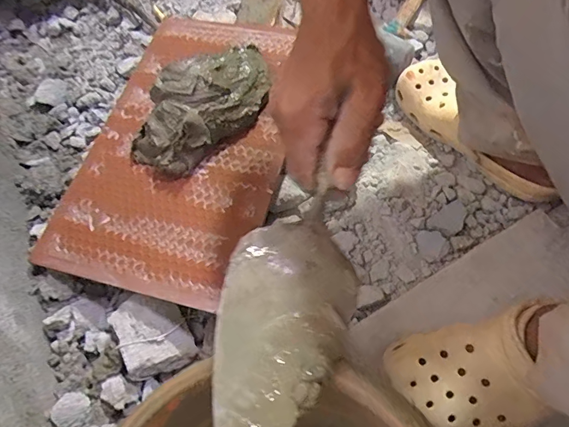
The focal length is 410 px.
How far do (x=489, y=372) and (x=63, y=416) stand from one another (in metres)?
0.415

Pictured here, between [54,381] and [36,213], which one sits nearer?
[54,381]

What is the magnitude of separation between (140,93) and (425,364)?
476 mm

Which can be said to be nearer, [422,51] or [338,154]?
[338,154]

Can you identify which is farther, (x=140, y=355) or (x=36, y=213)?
(x=36, y=213)

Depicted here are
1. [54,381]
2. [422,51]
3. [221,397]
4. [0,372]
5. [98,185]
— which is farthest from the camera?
[422,51]

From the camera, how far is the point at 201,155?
1.583 ft

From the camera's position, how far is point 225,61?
1.579 feet

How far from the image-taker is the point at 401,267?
1.616 ft

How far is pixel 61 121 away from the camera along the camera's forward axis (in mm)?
609

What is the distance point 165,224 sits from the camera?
46.0 centimetres

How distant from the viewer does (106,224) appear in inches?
18.52

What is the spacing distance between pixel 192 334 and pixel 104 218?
16.7 cm

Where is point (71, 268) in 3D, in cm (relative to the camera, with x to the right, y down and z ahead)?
(-23.0, 6.0, 44.6)

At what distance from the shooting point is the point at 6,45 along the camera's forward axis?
682mm

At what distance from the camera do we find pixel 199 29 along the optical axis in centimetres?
59.0

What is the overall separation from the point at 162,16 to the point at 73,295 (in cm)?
47.3

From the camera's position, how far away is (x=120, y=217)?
472 millimetres

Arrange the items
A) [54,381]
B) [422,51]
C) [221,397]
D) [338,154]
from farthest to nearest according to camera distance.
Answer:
[422,51]
[54,381]
[338,154]
[221,397]

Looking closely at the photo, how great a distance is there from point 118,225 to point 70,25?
0.431 m

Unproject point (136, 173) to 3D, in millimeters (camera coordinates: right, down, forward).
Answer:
(-179, -49, 499)

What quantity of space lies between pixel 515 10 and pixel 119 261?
0.440 m

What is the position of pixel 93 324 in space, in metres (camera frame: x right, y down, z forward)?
(-0.214, 0.125, 0.463)
